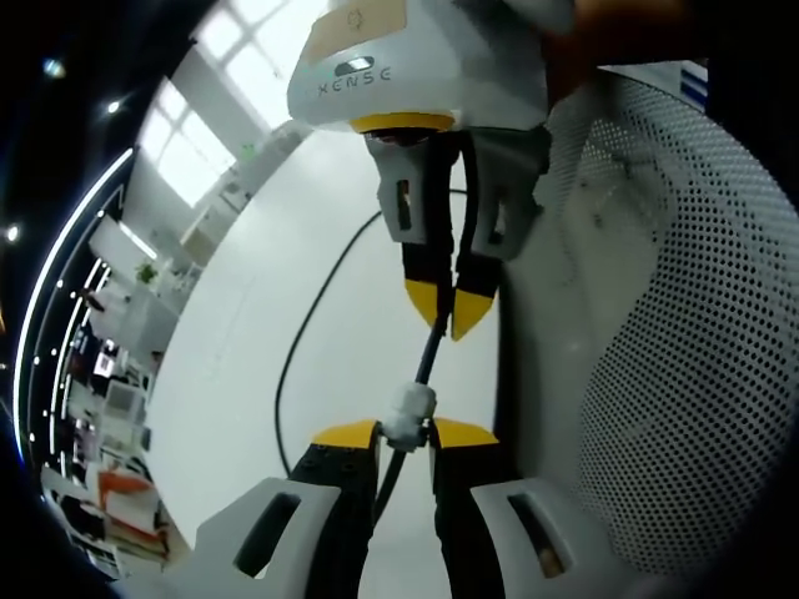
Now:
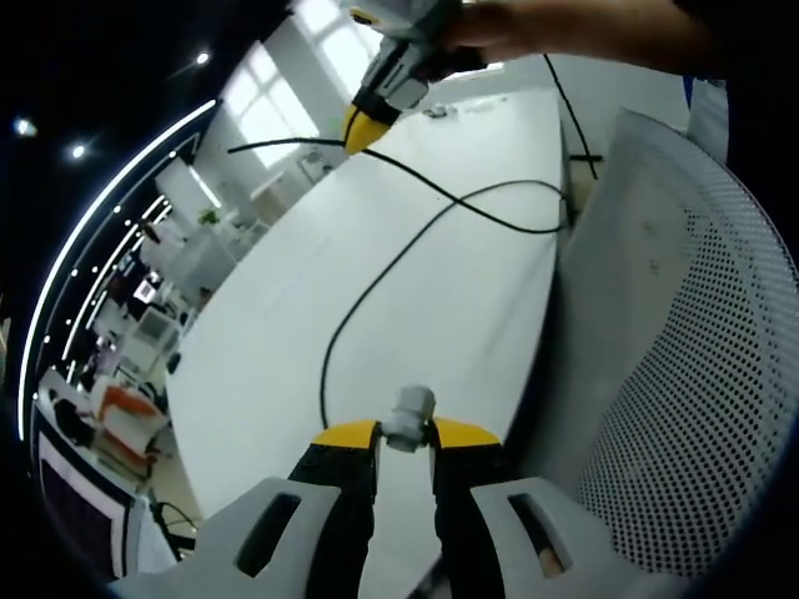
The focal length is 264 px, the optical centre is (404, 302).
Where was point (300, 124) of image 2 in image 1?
[216, 155]
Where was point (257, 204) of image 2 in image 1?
[189, 246]
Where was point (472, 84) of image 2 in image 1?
hidden
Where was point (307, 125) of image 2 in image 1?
[223, 154]
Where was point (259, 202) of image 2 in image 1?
[190, 245]
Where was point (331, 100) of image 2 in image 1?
[242, 124]
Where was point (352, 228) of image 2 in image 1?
[277, 256]
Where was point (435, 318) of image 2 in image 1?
[376, 341]
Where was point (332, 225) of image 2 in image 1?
[258, 256]
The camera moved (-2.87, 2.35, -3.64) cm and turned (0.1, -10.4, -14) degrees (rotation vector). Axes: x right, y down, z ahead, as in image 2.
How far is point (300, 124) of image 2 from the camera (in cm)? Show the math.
In image 1: (216, 155)
Lens distortion: too large to triangulate
Estimated depth: about 268.5 cm
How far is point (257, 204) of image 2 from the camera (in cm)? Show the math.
In image 1: (189, 246)
Lens distortion: too large to triangulate
Estimated depth: about 264.2 cm
